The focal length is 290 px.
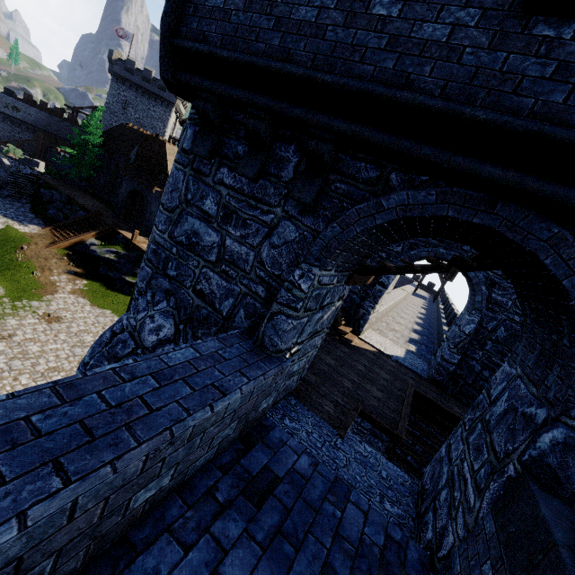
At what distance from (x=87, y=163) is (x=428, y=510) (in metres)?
42.9

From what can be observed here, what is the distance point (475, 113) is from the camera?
8.39 feet

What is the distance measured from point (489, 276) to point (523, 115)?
8661 mm

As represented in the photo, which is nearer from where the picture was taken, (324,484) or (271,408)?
(324,484)

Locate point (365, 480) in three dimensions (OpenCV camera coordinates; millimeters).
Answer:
(1293, 3208, 4785)

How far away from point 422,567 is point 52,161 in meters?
67.7

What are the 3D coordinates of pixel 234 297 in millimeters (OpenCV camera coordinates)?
(-845, 163, 4543)

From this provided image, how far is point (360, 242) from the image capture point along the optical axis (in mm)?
3982

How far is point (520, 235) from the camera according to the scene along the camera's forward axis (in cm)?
281

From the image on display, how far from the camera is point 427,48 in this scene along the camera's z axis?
276 centimetres

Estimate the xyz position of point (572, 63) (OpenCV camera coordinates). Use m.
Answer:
(2.28, -1.80, 2.30)

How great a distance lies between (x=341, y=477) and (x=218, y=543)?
2.54 meters

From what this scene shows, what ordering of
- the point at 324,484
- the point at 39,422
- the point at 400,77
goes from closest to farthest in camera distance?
the point at 39,422
the point at 400,77
the point at 324,484

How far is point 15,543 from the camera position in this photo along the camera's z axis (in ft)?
4.79

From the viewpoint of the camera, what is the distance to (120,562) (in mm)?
2277

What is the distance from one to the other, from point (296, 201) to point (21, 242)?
1107 inches

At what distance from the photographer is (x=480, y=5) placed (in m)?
2.56

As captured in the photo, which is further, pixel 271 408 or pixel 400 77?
pixel 271 408

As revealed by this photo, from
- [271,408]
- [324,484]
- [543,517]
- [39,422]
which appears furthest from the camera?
[271,408]

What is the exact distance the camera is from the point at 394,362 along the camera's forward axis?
35.0 ft

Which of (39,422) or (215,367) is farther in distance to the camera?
(215,367)

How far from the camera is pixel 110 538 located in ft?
7.50

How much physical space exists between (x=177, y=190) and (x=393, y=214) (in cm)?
367
